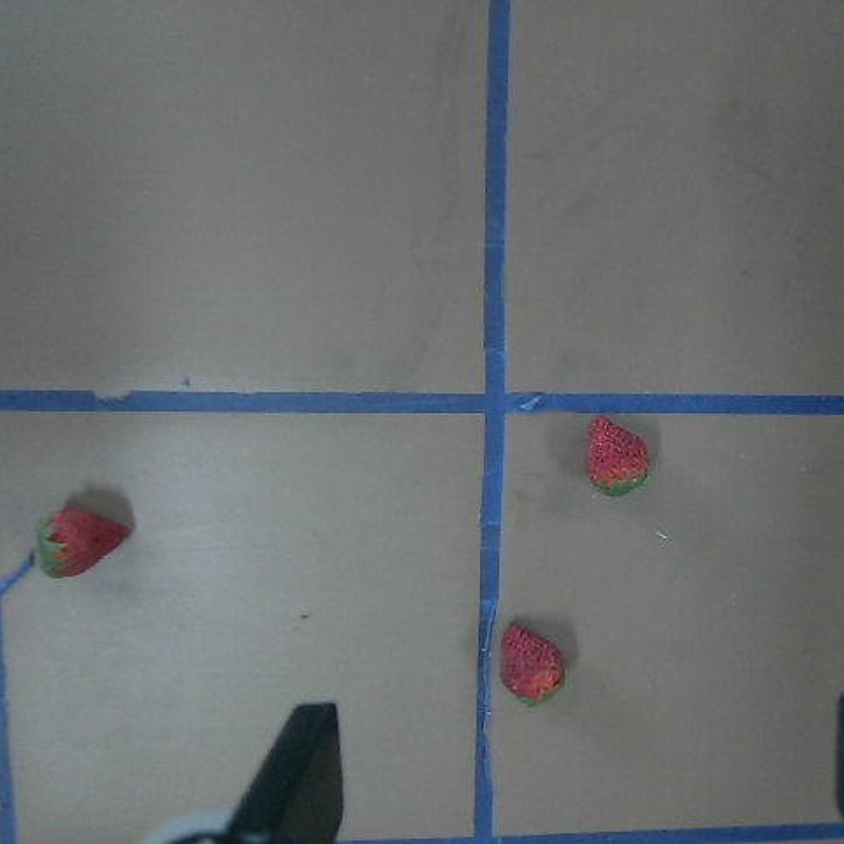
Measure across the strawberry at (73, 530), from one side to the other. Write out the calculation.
Physical span ≈ 2.8 cm
Edge pixels: (63, 510), (92, 564)
Span in pixels = √((92 - 63)² + (564 - 510)²) = 61 px
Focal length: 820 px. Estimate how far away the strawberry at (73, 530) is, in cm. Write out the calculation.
Distance = focal length × physical span / span in pixels = 820 × 2.8 / 61 = 37.6 cm
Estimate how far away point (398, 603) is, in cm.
41.5
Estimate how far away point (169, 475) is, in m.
0.396
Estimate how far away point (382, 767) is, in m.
0.426
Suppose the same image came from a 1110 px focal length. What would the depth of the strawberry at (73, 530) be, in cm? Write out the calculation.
Distance = focal length × physical span / span in pixels = 1110 × 2.8 / 61 = 51.0 cm
